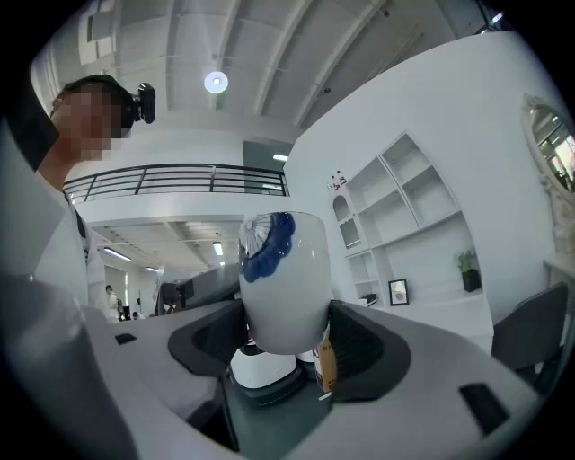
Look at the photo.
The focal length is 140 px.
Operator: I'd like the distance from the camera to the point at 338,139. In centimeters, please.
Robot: The camera is 154 centimeters from the point at 338,139.
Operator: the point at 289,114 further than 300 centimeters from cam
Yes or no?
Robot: yes
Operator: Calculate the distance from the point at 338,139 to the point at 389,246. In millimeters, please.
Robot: Approximately 1467 millimeters.
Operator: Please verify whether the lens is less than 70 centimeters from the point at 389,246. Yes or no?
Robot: no
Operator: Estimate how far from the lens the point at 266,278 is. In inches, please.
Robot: Approximately 3 inches.
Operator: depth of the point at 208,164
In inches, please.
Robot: It's 104 inches away.
